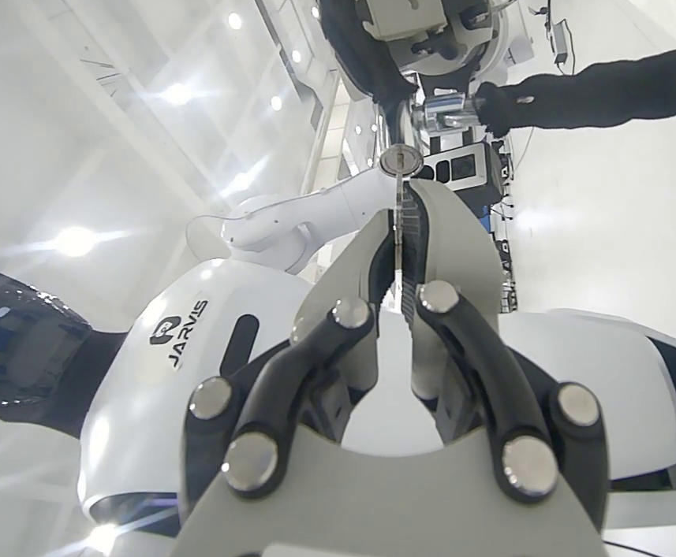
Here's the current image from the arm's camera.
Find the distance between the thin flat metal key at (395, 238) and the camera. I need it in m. 0.111m
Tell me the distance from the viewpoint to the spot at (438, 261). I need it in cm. 9.8cm
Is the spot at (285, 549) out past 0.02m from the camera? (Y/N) Y
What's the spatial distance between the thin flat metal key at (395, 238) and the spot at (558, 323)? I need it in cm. 41.9cm
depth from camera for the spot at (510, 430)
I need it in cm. 6.6cm
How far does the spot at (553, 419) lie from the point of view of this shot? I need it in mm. 71mm
